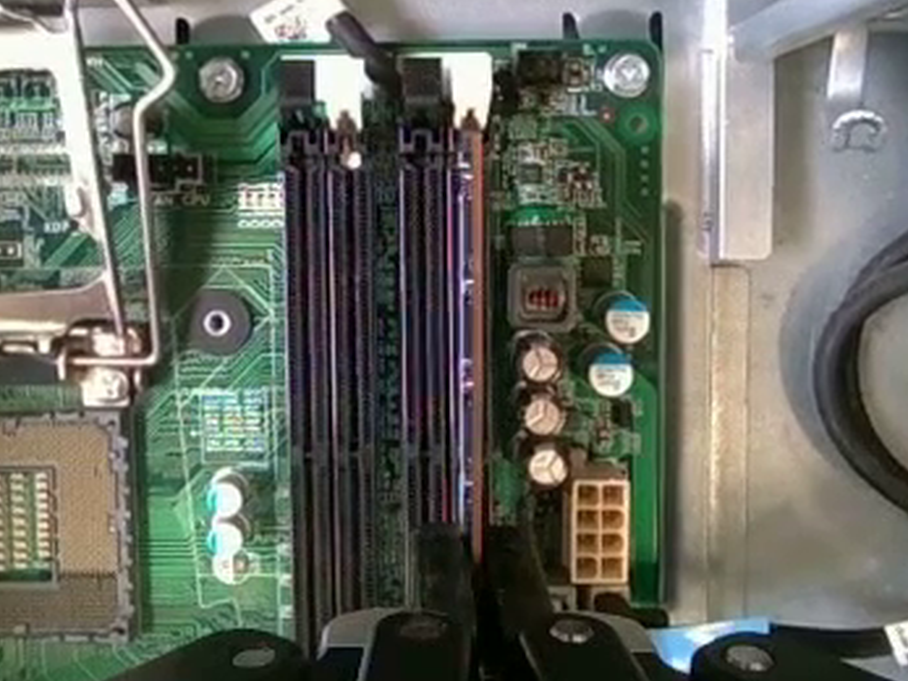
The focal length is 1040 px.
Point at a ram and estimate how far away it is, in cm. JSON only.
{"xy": [477, 378], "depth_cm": 17.1}
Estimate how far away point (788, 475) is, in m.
0.203
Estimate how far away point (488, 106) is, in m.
0.171
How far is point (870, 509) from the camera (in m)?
0.203
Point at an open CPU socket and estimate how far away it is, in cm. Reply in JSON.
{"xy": [11, 509], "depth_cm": 18.8}
